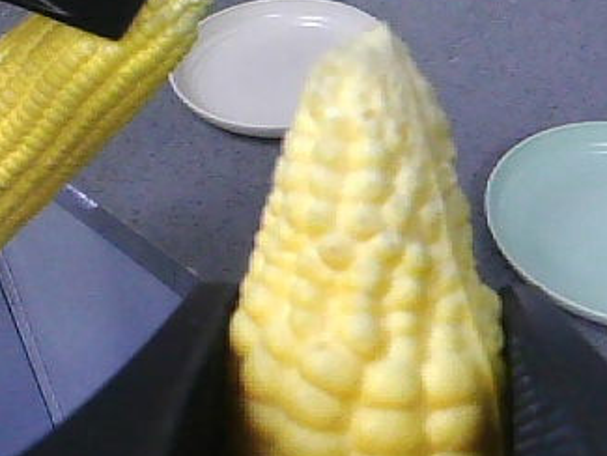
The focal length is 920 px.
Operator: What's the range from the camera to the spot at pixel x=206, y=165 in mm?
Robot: The distance between the camera and the spot at pixel x=206, y=165 comes out to 776 millimeters.
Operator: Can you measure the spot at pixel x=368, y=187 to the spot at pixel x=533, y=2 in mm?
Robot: Going straight from the spot at pixel x=368, y=187 to the spot at pixel x=533, y=2 covers 872 millimeters.
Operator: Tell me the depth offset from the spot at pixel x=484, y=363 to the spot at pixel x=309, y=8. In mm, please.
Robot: The depth gap between the spot at pixel x=484, y=363 and the farther spot at pixel x=309, y=8 is 796 millimeters.
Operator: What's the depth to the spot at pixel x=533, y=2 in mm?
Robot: Measured from the camera, the spot at pixel x=533, y=2 is 916 millimeters away.
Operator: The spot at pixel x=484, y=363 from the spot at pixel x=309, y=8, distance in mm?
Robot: The straight-line distance between the spot at pixel x=484, y=363 and the spot at pixel x=309, y=8 is 829 millimeters.
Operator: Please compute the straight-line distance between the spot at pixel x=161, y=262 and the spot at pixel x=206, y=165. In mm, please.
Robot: The 3D distance between the spot at pixel x=161, y=262 and the spot at pixel x=206, y=165 comes to 95 millimeters.
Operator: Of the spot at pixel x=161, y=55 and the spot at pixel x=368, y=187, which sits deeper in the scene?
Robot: Comparing the spot at pixel x=161, y=55 with the spot at pixel x=368, y=187, the object at greater depth is the spot at pixel x=161, y=55.
